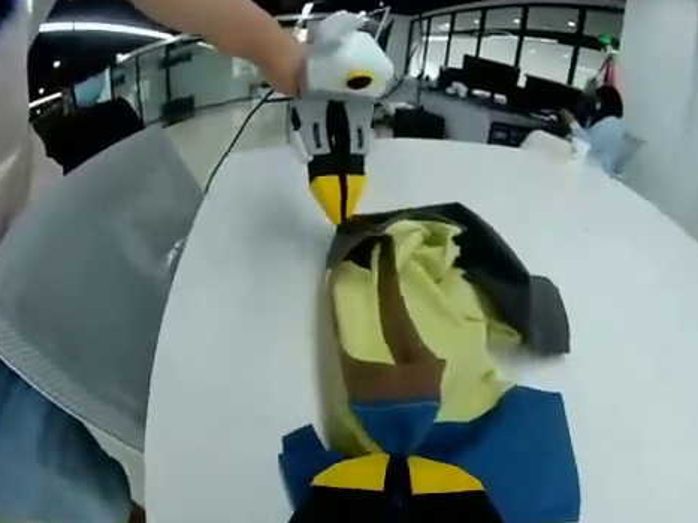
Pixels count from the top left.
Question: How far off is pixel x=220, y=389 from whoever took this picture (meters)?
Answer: 0.201 m

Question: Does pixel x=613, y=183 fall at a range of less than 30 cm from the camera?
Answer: nope

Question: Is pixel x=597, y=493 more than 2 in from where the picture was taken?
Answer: yep

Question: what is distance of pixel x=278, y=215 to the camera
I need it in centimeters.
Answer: 41.0 cm

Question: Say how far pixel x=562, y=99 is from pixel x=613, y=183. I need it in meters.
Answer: 2.676 m

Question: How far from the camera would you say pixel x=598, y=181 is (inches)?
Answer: 27.5 in

